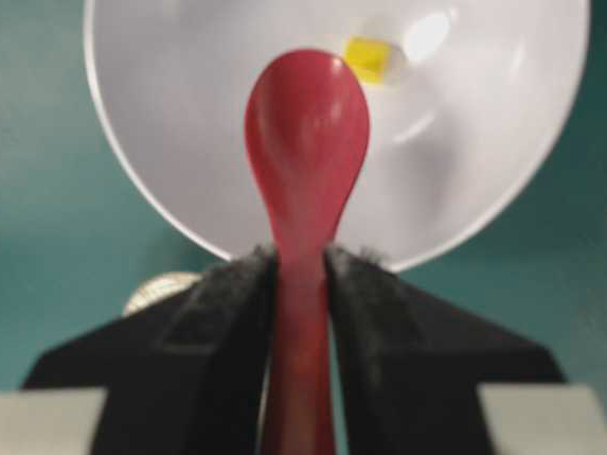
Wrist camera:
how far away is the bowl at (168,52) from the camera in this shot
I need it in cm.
22.7 cm
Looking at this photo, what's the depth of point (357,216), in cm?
21.4 cm
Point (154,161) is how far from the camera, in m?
0.214 m
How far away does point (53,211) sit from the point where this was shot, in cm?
30.9 cm
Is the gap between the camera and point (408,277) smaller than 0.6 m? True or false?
true
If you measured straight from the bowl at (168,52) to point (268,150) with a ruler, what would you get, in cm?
7.7 cm
